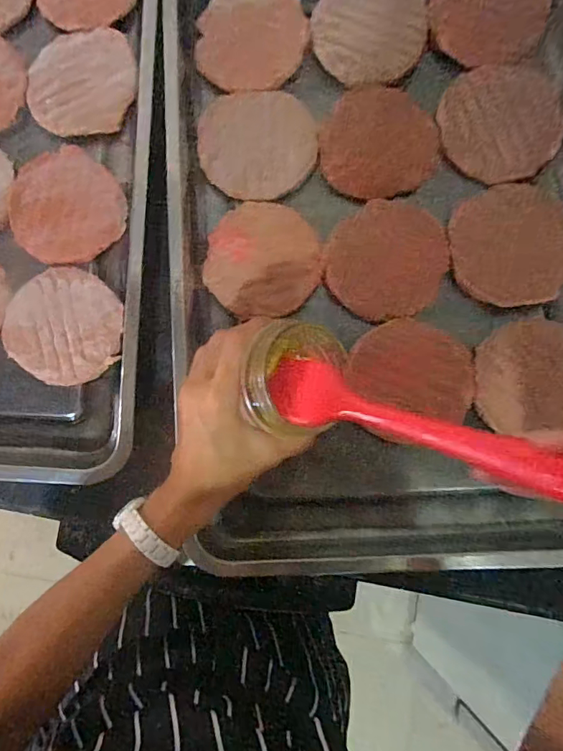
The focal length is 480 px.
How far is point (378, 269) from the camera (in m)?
0.442
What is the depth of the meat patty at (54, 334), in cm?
45.8
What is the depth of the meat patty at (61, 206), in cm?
47.1
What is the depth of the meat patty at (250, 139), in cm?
46.5
